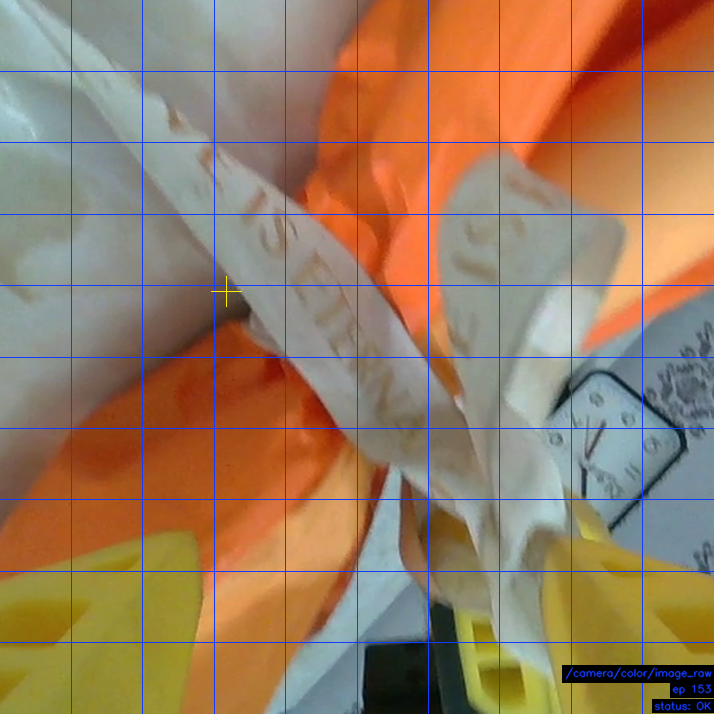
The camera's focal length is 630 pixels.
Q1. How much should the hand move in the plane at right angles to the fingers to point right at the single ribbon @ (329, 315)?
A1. left 0.008 m; up 0.022 m

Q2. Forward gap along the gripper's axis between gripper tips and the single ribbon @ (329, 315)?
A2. 0.043 m

